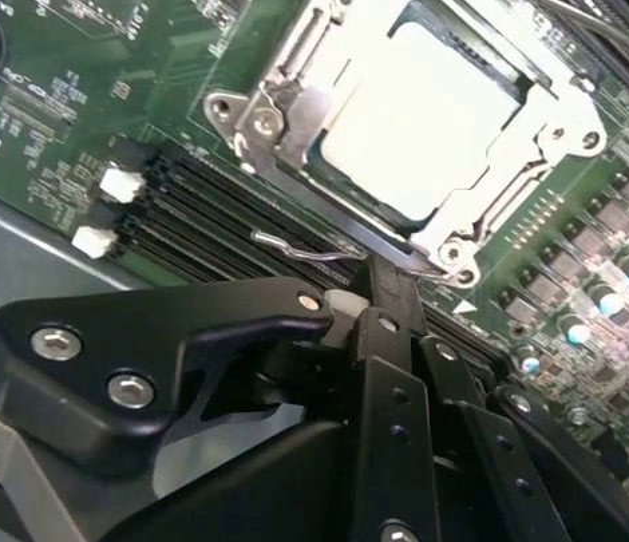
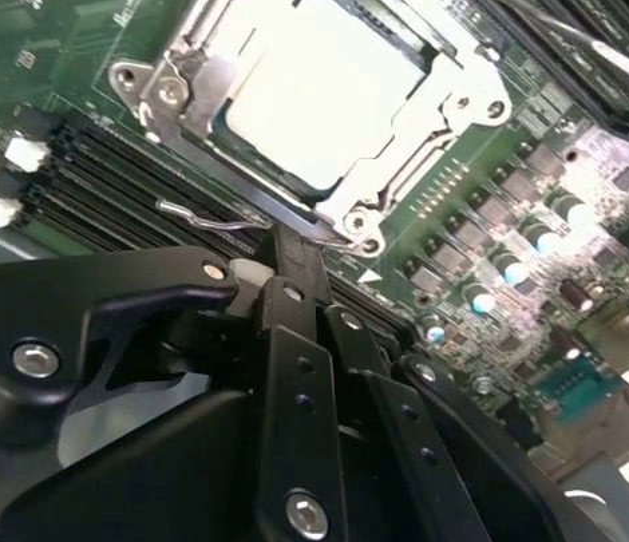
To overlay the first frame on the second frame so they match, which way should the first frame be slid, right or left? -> left
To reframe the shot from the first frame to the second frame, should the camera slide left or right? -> right
